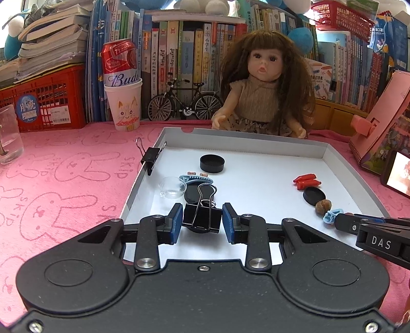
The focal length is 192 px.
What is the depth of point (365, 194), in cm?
19.7
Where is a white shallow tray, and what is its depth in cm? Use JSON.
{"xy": [325, 150], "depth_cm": 30.6}
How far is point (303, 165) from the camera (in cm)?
29.2
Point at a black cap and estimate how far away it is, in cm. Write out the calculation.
Position in the image: (212, 163)
Edges: (200, 162), (224, 165)
Apparent size = √((224 - 200)² + (165 - 162)²) = 24 px
Physical size ≈ 3.2 cm
Depth = focal length · physical size / apparent size = 192 · 3.2 / 24 = 25.6 cm
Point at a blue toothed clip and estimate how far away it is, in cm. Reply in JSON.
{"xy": [196, 178], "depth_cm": 21.9}
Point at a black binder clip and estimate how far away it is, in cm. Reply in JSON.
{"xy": [202, 218], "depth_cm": 15.4}
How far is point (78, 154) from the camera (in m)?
0.272
